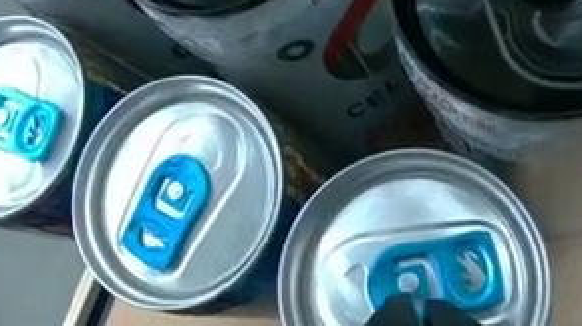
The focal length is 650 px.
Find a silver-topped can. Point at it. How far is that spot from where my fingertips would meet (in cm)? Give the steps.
Where the fingertips would meet: pixel (419, 325), depth ≈ 11.0 cm
Silver-topped can: pixel (197, 179), depth ≈ 13.6 cm
Ahead = object depth − fingertip depth = 13.6 − 11.0 = 2.6 cm
Right of the fingertips ≈ -4.4 cm
Down from the fingertips ≈ -2.6 cm
Total distance = √(ahead² + right² + down²) = √(2.6² + (-4.4)² + (-2.6)²) = 5.7 cm
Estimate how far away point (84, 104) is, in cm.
14.7
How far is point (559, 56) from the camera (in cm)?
10.0
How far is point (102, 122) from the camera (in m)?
0.144
